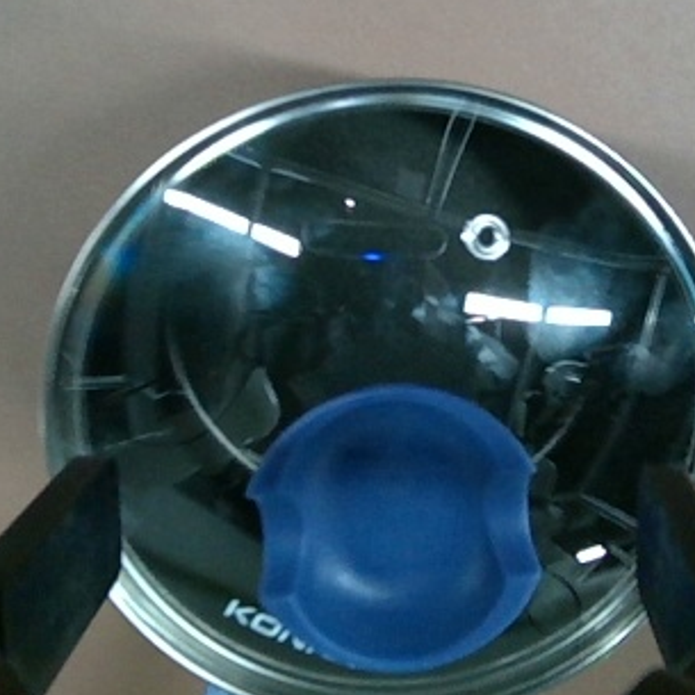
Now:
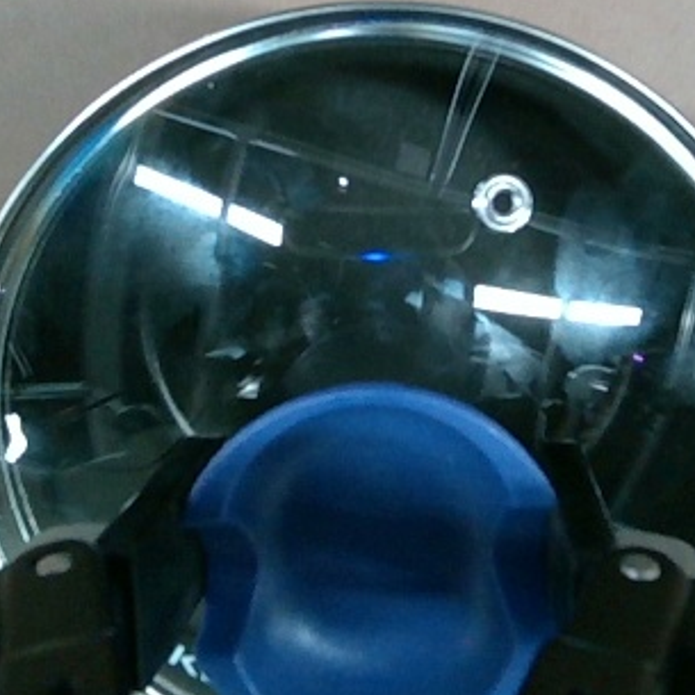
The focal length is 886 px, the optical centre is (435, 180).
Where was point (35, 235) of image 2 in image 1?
[103, 251]
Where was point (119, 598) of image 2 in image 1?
on the gripper
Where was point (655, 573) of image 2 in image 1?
on the gripper
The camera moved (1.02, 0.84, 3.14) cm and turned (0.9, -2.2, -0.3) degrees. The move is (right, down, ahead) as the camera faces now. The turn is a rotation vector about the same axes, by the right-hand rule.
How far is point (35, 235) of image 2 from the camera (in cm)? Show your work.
In image 1: (103, 251)
Lens distortion: small
Without the rotation = (103, 251) rotated by (-0.9, 2.2, 0.3) degrees = (140, 262)
Parallax in x = 140 - 35 = 105 px
Pixels from centre = 140 - 435 = -295 px
Depth = (focal length * move right - pixels from centre * move ahead) / parallax = (886 * 1.02 - (-295) * 3.14) / 105 = (903.72 - (-926.3)) / 105 = 1830.02 / 105 = 17.4 cm
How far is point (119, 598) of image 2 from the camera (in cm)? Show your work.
In image 1: it moves with the camera, so can't triangulate
Depth ~ 11.0 cm
